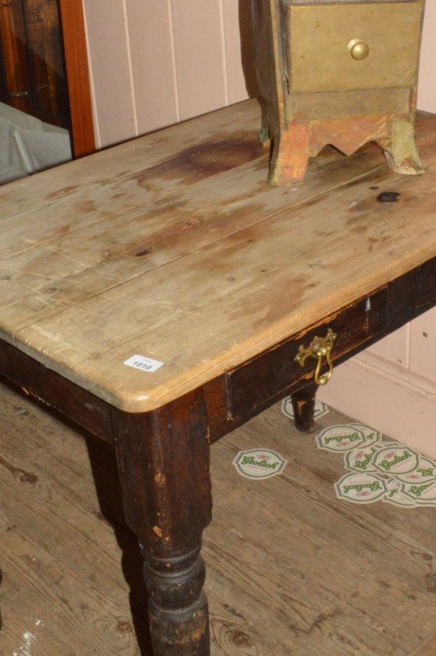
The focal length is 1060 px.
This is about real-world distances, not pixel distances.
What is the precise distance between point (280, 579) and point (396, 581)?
0.21m

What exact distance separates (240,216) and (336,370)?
3.10ft

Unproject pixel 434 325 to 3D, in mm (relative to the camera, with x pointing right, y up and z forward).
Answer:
(452, 6, 2217)

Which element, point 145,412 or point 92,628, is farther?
point 92,628

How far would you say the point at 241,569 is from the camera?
207 cm

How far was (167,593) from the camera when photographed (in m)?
1.35

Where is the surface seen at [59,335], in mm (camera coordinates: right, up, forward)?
(-191, -7, 1303)

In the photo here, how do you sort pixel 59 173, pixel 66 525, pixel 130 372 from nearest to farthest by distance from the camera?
pixel 130 372 < pixel 59 173 < pixel 66 525

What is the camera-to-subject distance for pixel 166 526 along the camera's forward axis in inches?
51.4

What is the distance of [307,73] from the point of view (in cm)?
160

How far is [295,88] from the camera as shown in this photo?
1.61 m

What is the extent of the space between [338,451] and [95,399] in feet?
3.75

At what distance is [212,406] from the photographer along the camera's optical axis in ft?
4.27

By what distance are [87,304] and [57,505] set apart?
100 cm

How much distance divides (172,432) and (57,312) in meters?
0.23

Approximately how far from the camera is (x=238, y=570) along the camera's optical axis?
2071 millimetres

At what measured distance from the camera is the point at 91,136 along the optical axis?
2694 millimetres

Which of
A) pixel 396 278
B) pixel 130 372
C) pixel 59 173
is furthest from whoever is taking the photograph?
pixel 59 173

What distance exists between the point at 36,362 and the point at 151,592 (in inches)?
12.8

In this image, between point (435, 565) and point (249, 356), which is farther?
point (435, 565)

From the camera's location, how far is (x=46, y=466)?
7.82 feet

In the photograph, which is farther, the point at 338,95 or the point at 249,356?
the point at 338,95

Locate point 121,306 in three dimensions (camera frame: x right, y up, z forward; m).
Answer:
(-0.12, 0.03, 1.36)
